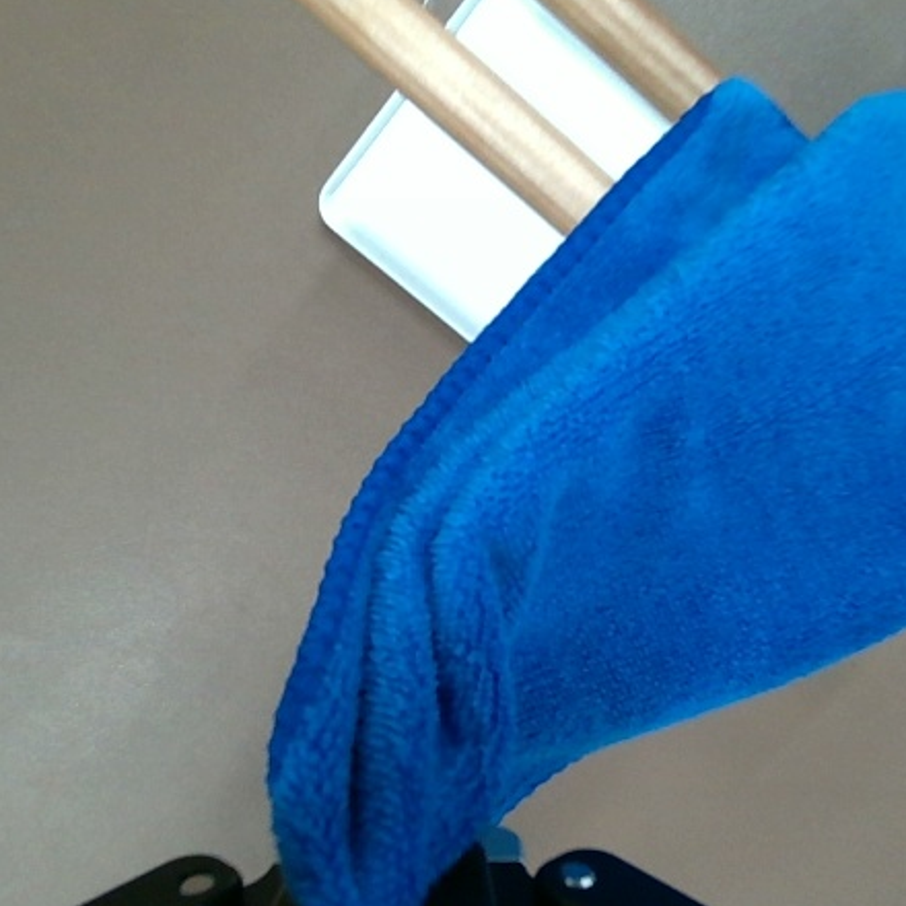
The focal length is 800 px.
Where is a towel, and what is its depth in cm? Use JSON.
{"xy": [705, 501], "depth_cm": 14.2}
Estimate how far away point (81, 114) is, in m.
0.28
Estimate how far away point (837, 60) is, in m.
0.28
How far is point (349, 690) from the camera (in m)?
0.10
